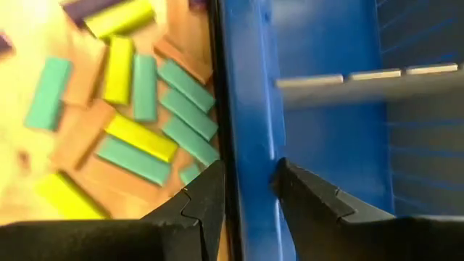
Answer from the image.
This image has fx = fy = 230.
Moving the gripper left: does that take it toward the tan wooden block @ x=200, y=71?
Yes
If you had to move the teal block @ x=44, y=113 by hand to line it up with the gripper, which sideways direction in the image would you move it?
Right
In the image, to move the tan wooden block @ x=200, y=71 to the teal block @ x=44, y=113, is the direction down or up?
Down
